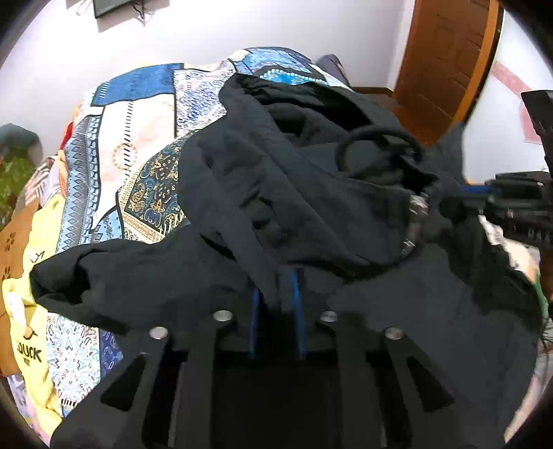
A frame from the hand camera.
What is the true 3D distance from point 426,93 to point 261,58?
1655 mm
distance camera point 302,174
134 mm
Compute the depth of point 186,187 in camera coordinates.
136 mm
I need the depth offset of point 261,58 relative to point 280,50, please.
-83 mm
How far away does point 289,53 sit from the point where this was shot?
505 mm
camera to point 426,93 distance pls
1199 mm
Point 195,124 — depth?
365 mm
